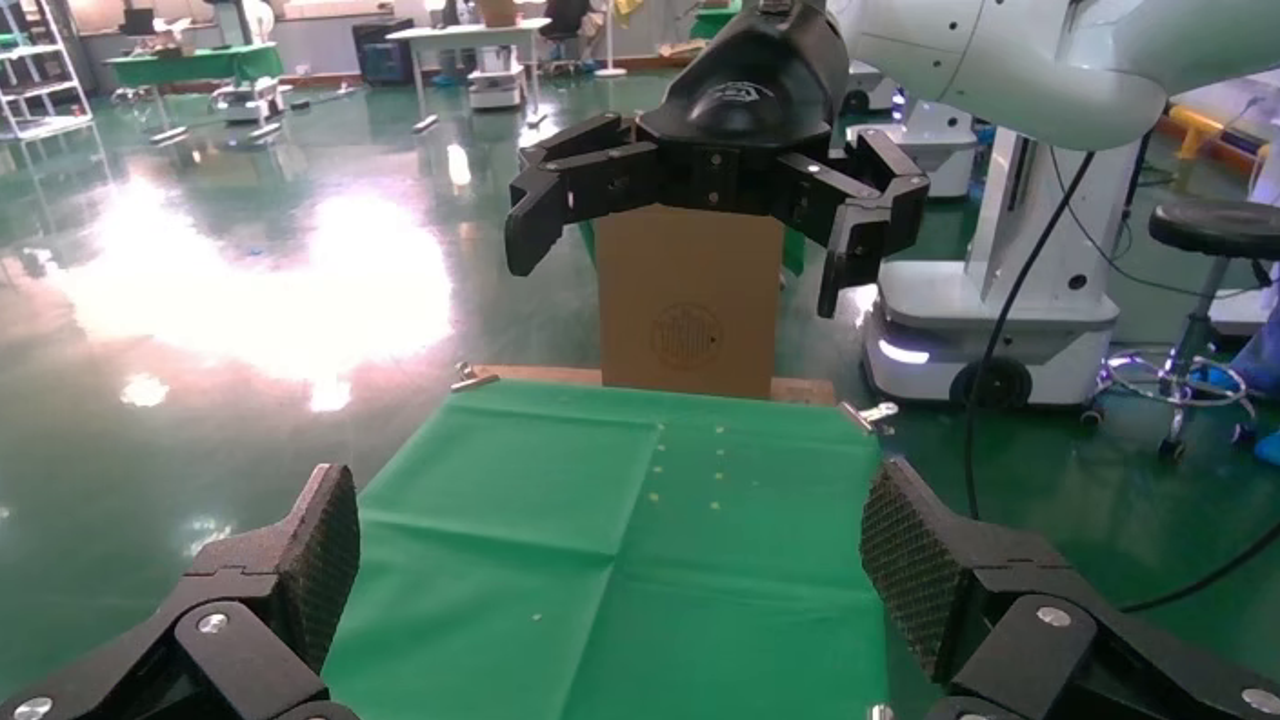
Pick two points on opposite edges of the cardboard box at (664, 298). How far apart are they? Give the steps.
Real size ~ 35.7 cm
Endpoints: (598, 293), (776, 307)
Size in pixels = sqrt((776 - 598)**2 + (307 - 293)**2) = 179 px
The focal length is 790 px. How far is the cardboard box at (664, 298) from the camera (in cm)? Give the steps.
Distance = focal length * real size / size in pixels = 790 * 35.7 / 179 = 157.6 cm
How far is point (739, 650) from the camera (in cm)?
69.5
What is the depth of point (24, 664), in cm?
157.9
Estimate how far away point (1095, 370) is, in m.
1.907
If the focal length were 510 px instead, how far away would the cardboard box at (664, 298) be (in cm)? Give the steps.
Distance = focal length * real size / size in pixels = 510 * 35.7 / 179 = 101.7 cm
